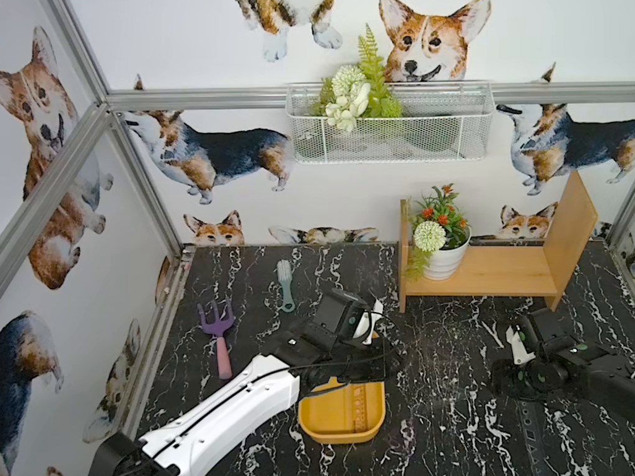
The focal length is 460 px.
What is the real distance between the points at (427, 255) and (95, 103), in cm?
72.8
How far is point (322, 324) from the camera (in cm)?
63.7
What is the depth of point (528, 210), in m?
1.219
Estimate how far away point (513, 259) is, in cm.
110.9
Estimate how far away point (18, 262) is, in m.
0.674
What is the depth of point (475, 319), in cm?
109.0
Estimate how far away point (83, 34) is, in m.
0.853
